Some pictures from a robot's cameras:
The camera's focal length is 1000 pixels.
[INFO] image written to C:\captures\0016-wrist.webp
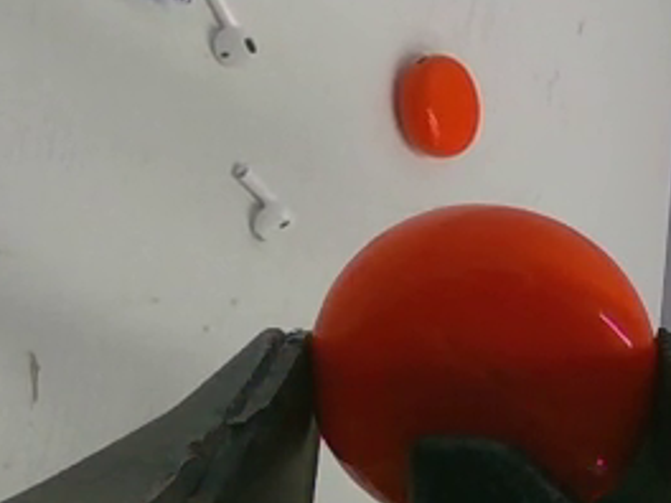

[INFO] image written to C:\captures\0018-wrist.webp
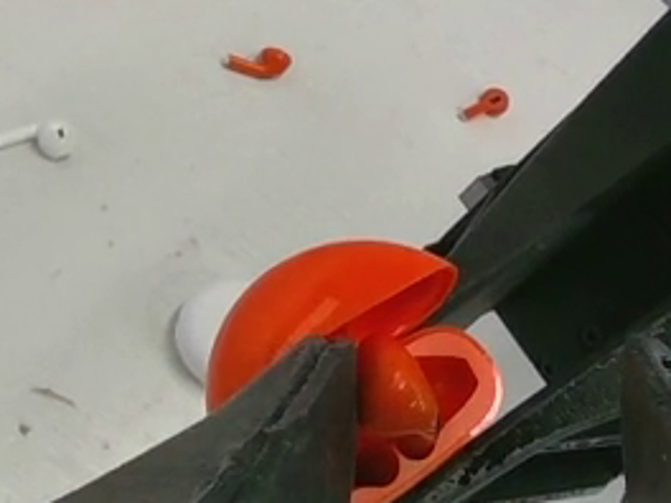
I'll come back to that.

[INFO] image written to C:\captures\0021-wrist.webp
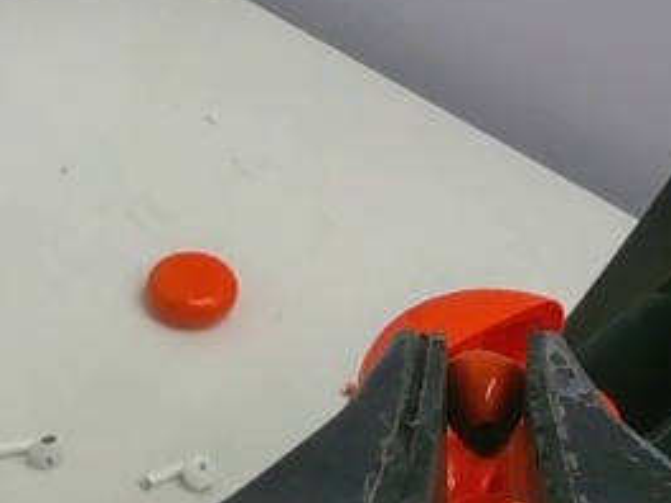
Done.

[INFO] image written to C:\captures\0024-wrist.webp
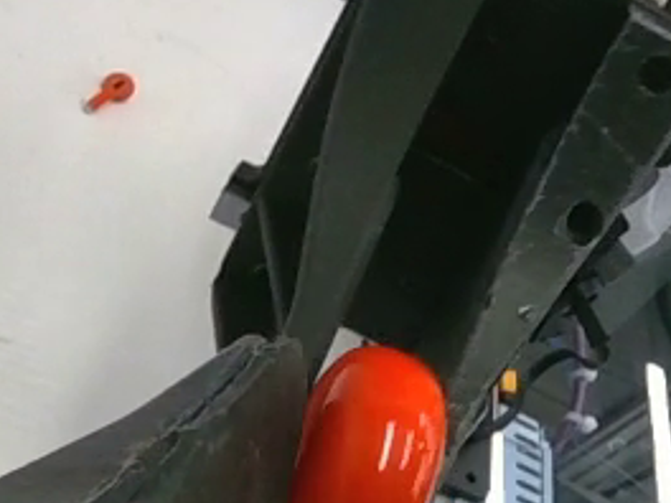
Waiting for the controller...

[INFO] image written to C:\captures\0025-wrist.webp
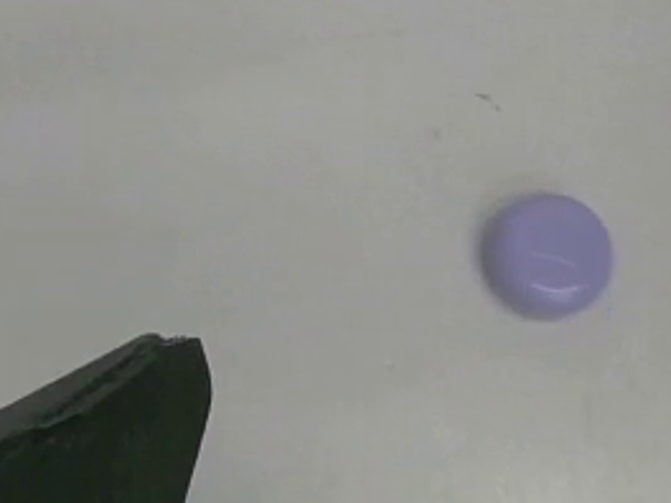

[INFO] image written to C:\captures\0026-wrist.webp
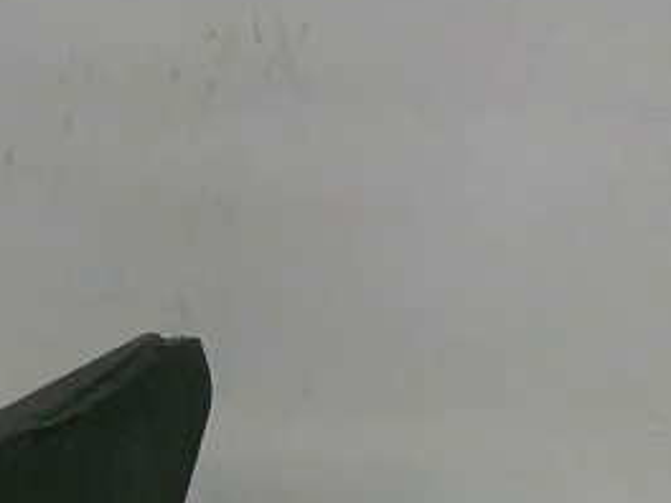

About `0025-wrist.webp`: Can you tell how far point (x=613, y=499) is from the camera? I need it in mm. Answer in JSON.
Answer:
{"result_mm": 365}
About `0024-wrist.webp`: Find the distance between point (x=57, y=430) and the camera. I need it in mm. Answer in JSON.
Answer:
{"result_mm": 436}
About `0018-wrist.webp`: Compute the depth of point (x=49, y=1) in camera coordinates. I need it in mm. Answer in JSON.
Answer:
{"result_mm": 476}
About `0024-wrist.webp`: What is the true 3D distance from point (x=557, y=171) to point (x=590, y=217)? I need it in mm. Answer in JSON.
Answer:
{"result_mm": 12}
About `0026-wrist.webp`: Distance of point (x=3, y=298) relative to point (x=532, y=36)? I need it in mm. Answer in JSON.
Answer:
{"result_mm": 239}
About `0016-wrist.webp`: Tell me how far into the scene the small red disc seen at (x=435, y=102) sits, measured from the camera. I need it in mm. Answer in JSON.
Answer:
{"result_mm": 459}
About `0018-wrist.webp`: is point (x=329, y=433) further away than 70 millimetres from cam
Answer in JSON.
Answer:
{"result": true}
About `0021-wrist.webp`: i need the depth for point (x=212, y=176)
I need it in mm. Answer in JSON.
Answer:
{"result_mm": 671}
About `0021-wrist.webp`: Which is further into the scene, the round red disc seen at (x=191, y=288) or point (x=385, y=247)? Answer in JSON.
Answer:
{"result": "point (x=385, y=247)"}
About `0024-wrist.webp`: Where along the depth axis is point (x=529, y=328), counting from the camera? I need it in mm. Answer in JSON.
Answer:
{"result_mm": 186}
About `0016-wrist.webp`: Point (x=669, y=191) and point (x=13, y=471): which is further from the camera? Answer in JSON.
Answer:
{"result": "point (x=669, y=191)"}
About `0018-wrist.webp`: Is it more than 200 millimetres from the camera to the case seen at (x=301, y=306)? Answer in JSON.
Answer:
{"result": false}
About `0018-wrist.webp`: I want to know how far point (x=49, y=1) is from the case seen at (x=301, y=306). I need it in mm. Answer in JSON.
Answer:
{"result_mm": 364}
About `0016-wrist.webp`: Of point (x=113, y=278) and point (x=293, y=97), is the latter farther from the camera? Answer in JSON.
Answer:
{"result": true}
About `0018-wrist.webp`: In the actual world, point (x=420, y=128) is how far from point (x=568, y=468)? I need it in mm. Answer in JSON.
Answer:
{"result_mm": 338}
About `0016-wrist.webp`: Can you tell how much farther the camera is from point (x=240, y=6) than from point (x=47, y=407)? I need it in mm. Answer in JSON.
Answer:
{"result_mm": 62}
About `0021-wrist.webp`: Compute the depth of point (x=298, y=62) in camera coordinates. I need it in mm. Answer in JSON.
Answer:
{"result_mm": 806}
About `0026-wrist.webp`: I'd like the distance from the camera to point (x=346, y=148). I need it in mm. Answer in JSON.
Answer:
{"result_mm": 413}
